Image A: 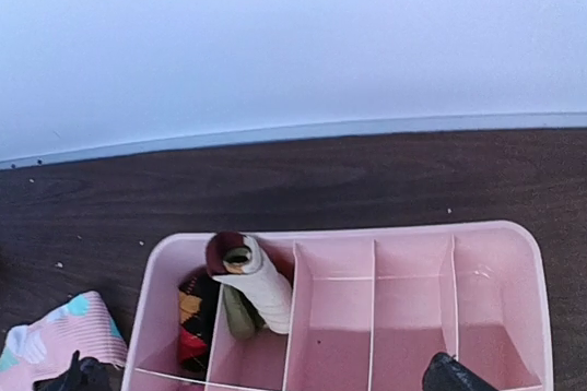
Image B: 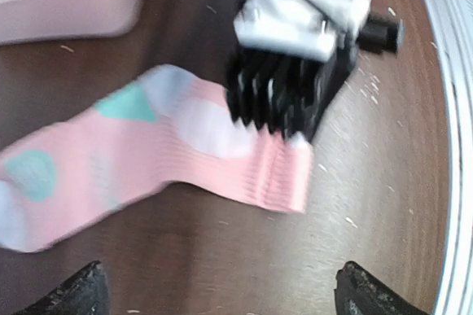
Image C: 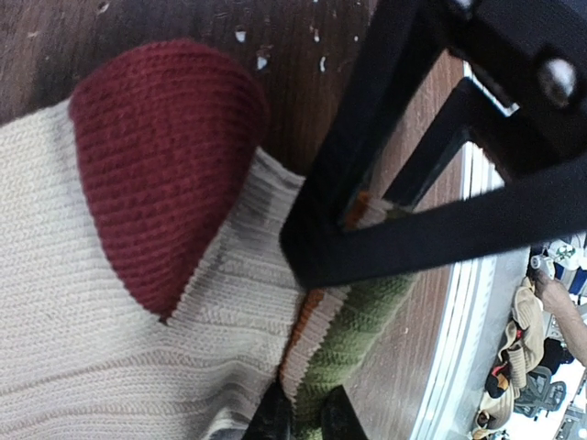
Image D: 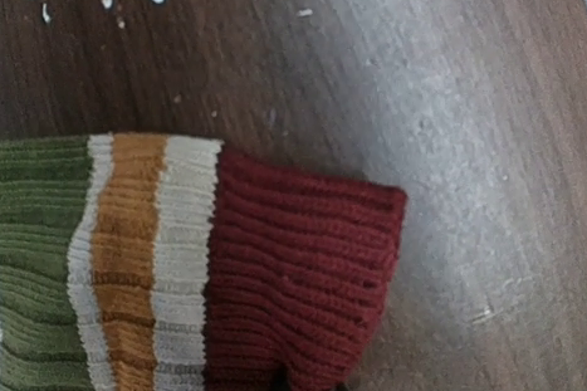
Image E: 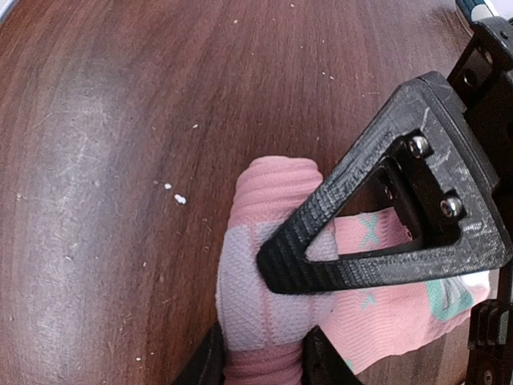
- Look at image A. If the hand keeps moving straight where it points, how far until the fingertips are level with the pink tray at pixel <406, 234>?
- ~15.0 cm.
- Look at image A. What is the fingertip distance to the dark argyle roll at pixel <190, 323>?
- ~23.4 cm.
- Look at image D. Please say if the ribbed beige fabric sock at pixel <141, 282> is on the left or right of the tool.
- Left.
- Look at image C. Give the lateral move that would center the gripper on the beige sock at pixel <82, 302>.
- Left 4.5 cm.
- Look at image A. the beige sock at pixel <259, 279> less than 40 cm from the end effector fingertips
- Yes.
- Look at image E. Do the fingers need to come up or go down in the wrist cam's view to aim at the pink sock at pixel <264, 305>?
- Up.
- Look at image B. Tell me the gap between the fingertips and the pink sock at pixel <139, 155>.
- ~13.7 cm.
